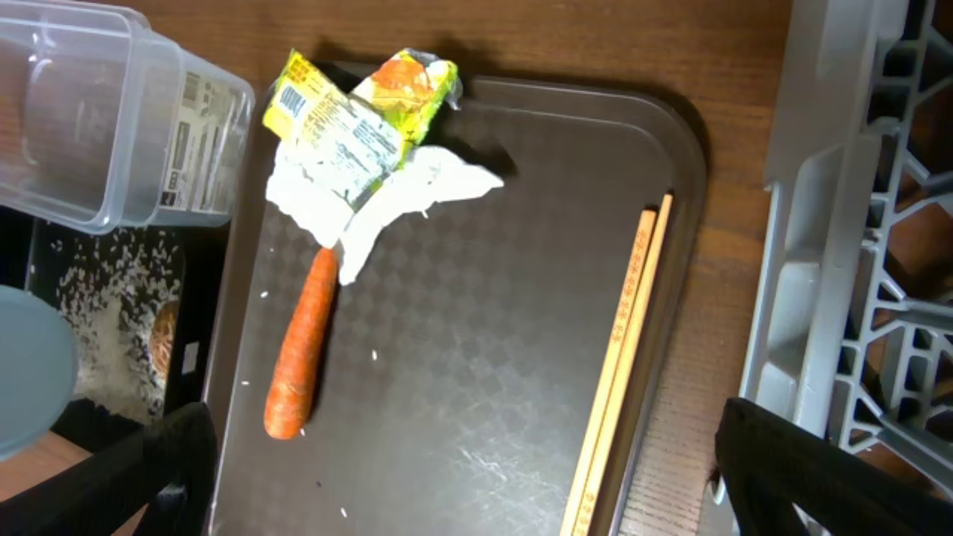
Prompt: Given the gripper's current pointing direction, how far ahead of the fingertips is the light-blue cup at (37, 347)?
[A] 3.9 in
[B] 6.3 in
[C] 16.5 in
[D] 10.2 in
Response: [B]

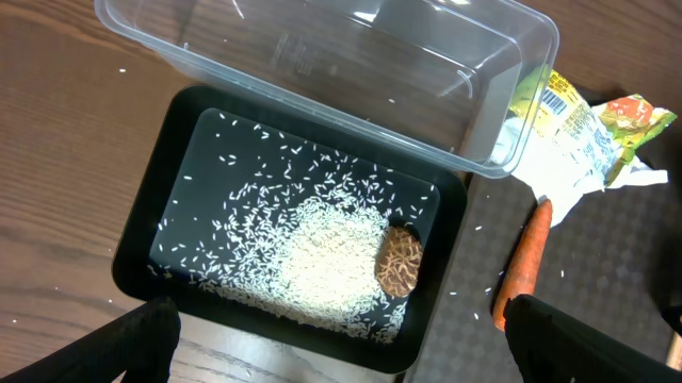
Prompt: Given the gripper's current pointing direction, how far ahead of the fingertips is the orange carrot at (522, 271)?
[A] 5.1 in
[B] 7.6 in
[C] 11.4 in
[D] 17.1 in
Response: [B]

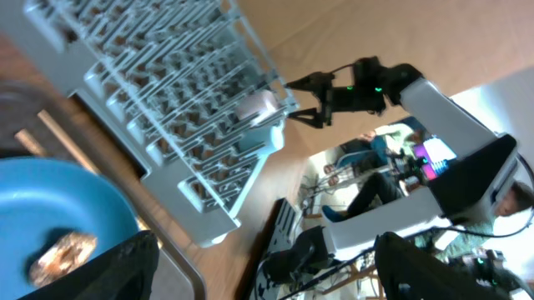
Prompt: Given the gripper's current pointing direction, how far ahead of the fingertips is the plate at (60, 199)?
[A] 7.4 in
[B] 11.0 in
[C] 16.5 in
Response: [A]

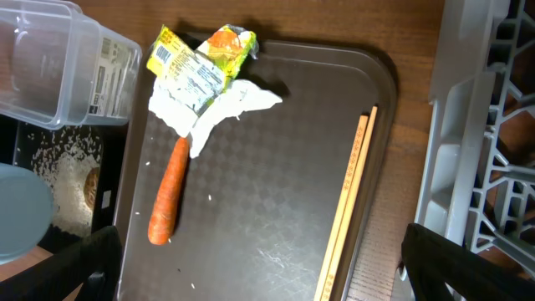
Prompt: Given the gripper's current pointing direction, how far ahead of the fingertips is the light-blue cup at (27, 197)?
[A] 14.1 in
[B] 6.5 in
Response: [B]

